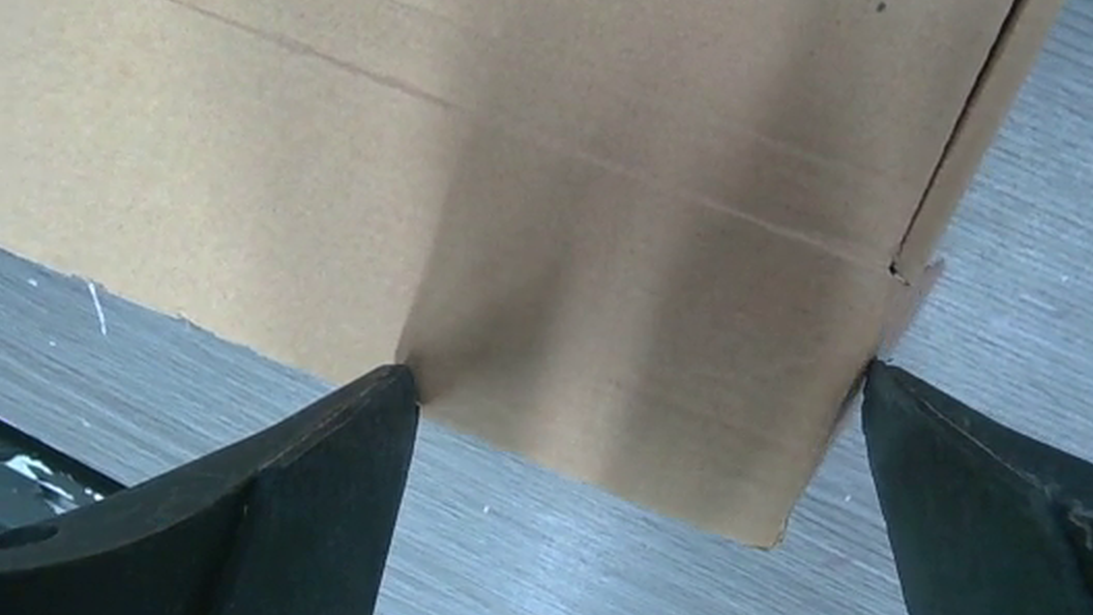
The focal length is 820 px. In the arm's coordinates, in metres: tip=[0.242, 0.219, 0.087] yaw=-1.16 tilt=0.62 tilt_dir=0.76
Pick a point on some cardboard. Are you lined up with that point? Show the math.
Cardboard: pixel (582, 94)
Going straight down, the gripper lands at: (631, 376)
Gap right in the image ≈ -0.006 m
Gap up in the image ≈ 0.051 m
Image right, in the arm's axes = (cos(yaw), sin(yaw)) = (cos(-1.16), sin(-1.16)) = (0.399, -0.917)
Image up, in the arm's axes = (-sin(yaw), cos(yaw)) = (0.917, 0.399)
Move = gap right × image right + gap up × image up = -0.006 × (0.399, -0.917) + 0.051 × (0.917, 0.399) = (0.044, 0.026) m
Target = tip + move = (0.242, 0.219) + (0.044, 0.026) = (0.286, 0.245) m
Length of the move = √(0.044² + 0.026²) = 0.051 m
Lined up (within 0.02 m)? 0.051 ≥ 0.02, so no
